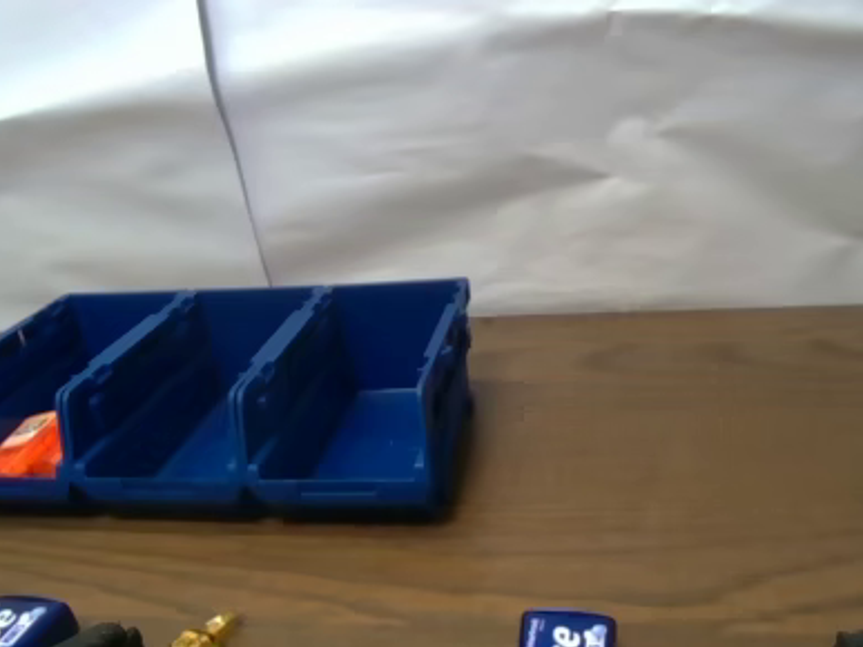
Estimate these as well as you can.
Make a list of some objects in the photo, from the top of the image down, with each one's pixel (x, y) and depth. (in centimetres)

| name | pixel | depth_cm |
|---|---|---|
| blue plastic bin | [362, 400] | 50.8 |
| blue plastic bin | [152, 420] | 44.9 |

